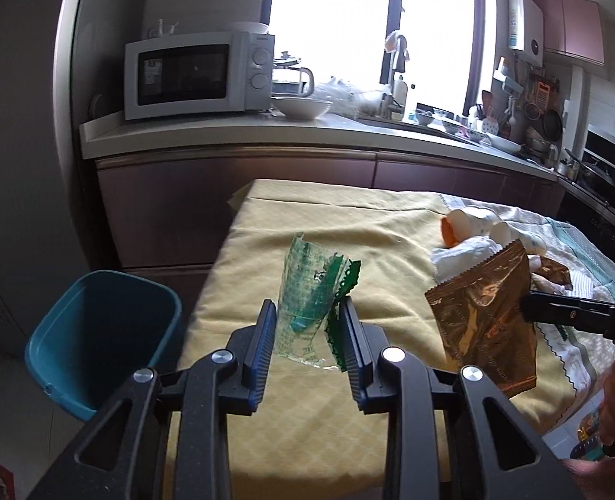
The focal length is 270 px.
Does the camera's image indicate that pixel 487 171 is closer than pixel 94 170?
No

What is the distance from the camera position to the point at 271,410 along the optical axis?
150 millimetres

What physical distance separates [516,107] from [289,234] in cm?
202.1

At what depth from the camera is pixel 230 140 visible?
0.54m

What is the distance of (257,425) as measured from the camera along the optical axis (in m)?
0.14

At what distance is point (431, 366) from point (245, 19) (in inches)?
48.35

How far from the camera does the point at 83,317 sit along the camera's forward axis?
0.895 ft

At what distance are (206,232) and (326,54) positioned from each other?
41.40 inches

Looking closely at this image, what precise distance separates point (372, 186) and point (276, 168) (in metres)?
0.28

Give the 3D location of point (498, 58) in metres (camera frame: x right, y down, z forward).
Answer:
(1.276, -1.243, 1.056)

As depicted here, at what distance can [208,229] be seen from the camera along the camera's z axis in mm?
648

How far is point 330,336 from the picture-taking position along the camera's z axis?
104 mm

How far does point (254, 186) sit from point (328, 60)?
104.1 cm

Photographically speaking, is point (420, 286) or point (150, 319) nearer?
point (420, 286)

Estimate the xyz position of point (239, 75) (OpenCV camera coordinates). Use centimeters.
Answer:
(-18.9, -47.7, 60.1)

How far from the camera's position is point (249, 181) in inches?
23.95

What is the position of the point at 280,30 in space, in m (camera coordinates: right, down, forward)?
(-0.125, -1.022, 0.926)

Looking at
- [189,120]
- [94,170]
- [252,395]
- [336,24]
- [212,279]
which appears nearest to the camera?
[252,395]

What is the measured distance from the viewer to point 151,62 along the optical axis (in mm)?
516

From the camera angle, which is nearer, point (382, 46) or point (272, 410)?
point (272, 410)

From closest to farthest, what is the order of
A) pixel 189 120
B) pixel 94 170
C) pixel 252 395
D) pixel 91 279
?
pixel 252 395, pixel 91 279, pixel 94 170, pixel 189 120

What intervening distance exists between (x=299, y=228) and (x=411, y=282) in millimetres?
149

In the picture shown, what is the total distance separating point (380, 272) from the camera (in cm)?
28.5
